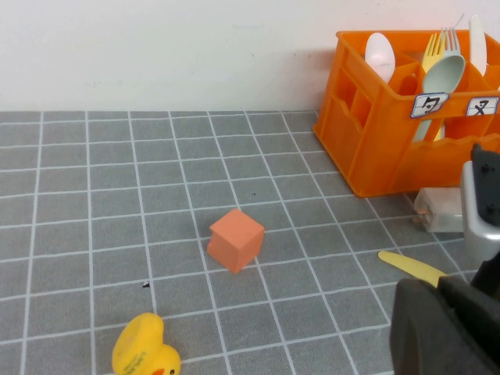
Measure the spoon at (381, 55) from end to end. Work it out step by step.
Actual size ≈ 4.1 cm
Endpoints: (368, 41), (394, 69)
Size in the image = √((394 − 368)² + (69 − 41)²) = 38 px
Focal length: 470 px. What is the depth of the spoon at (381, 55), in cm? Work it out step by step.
Depth = focal length × actual size ÷ size in the image = 470 × 4.1 ÷ 38 = 50.7 cm
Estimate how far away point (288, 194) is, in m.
0.54
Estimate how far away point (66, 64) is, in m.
0.58
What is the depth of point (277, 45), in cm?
61.7
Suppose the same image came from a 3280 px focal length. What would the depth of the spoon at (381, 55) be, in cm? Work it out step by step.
Depth = focal length × actual size ÷ size in the image = 3280 × 4.1 ÷ 38 = 353.9 cm
